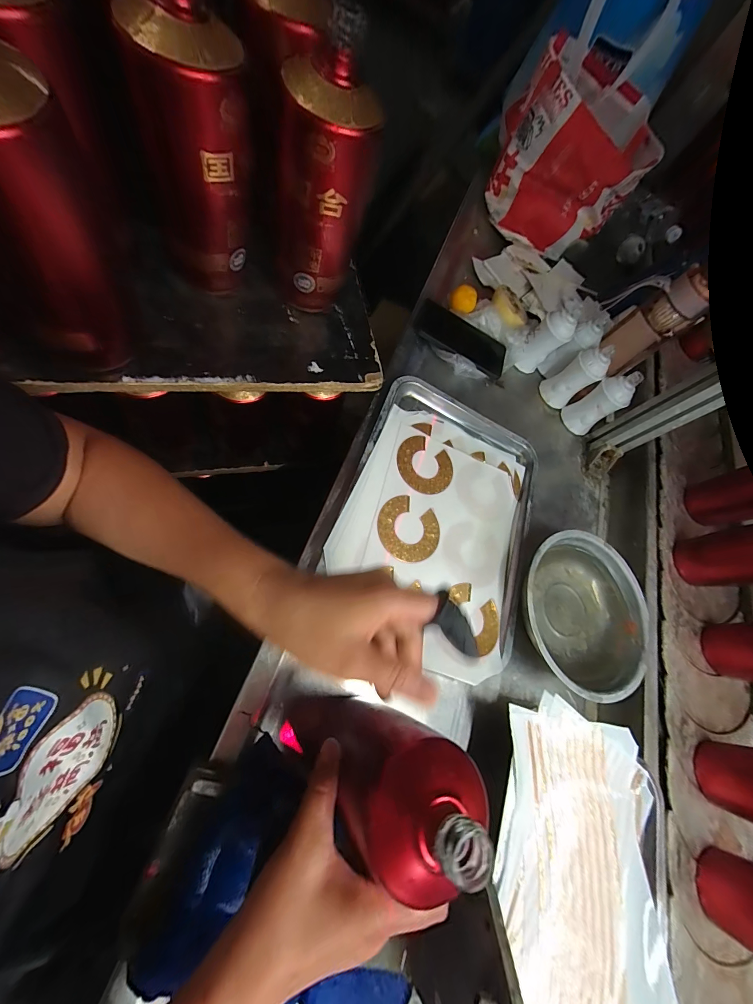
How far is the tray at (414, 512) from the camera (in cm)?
45.1
